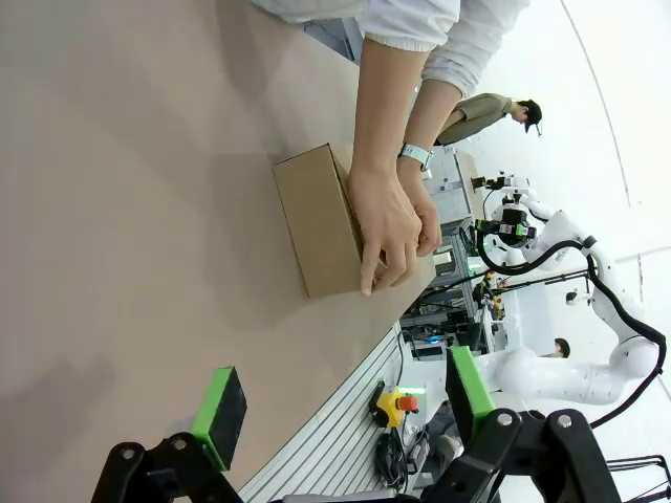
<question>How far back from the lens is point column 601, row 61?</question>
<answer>Around 307.9 centimeters.</answer>
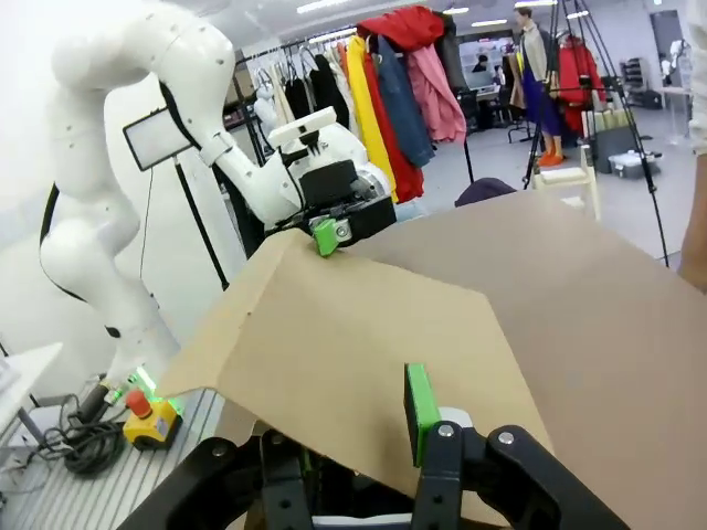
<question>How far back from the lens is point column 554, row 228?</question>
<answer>Around 60.8 centimeters.</answer>
